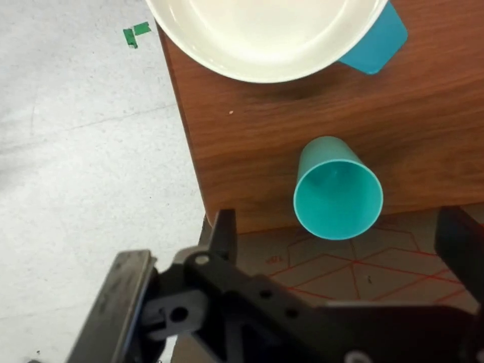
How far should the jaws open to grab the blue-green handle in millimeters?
18 mm

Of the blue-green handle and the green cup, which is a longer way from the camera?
The green cup

